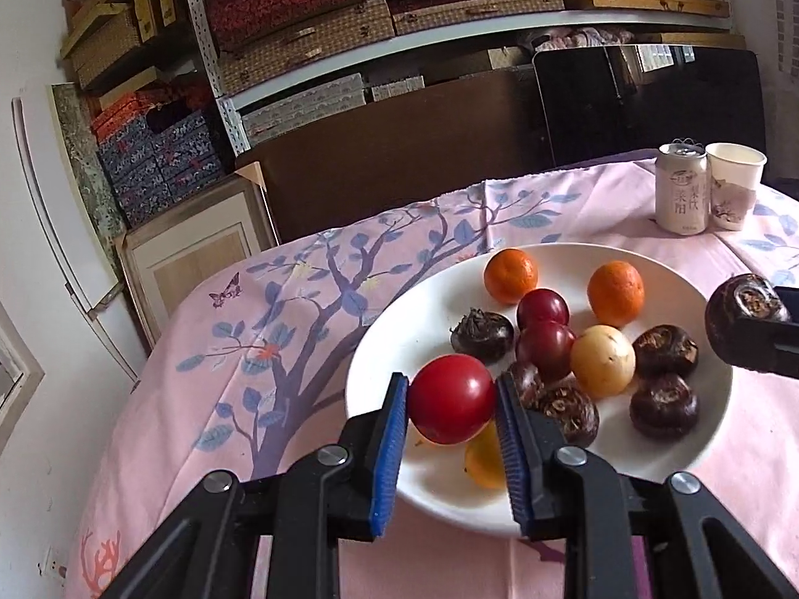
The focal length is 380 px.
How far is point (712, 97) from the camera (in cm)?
99.2
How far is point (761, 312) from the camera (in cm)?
11.1
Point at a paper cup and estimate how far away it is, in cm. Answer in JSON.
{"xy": [734, 168], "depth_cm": 29.0}
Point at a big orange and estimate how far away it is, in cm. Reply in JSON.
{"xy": [614, 290], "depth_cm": 24.5}
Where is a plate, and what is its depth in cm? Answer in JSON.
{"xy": [409, 334], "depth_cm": 30.1}
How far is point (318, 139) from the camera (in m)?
1.01
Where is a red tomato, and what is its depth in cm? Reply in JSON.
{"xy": [453, 393], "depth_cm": 11.2}
